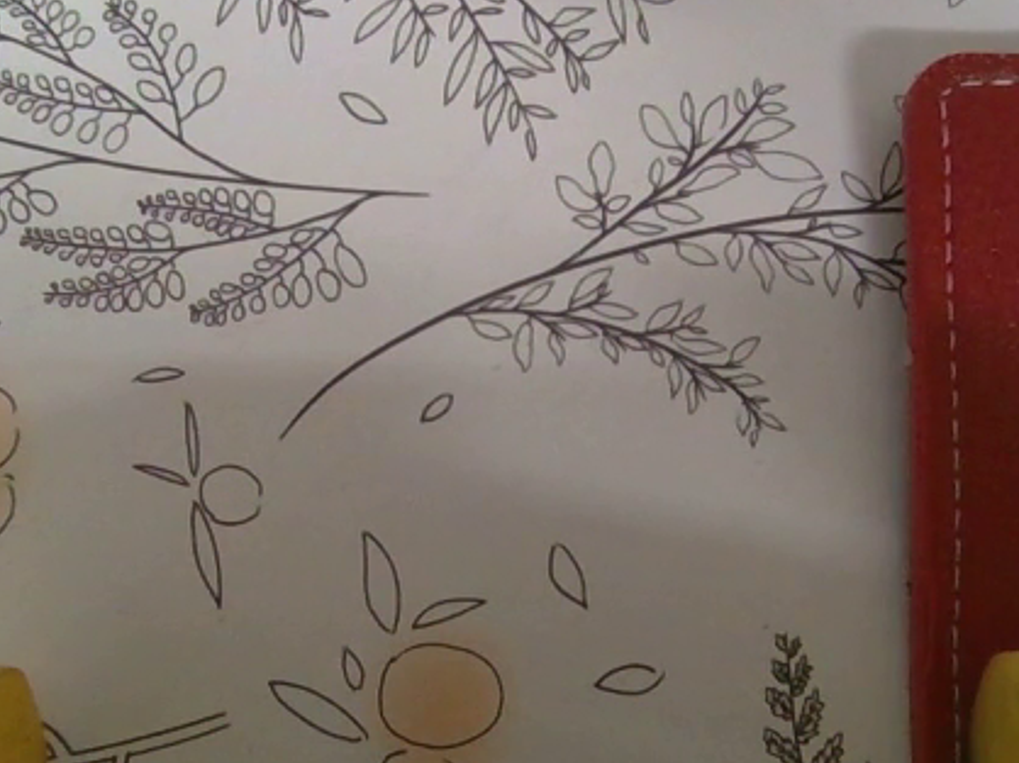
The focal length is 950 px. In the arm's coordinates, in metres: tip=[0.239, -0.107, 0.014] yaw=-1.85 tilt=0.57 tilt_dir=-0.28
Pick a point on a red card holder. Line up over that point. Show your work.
Red card holder: pixel (978, 110)
Spot straight below the gripper: (508, 695)
Gap right in the picture ≈ 0.049 m
Gap up in the picture ≈ 0.059 m
Picture right, in the arm's axes = (cos(yaw), sin(yaw)) = (cos(-1.85), sin(-1.85)) = (-0.276, -0.961)
Picture up, in the arm's axes = (-sin(yaw), cos(yaw)) = (0.961, -0.276)
Move = gap right × picture right + gap up × picture up = 0.049 × (-0.276, -0.961) + 0.059 × (0.961, -0.276) = (0.043, -0.063) m
New position = tip + move = (0.239, -0.107) + (0.043, -0.063) = (0.282, -0.170) m
Length of the move = √(0.043² + (-0.063)²) = 0.076 m
Lined up already (within 0.02 m)? 0.076 ≥ 0.02, so no
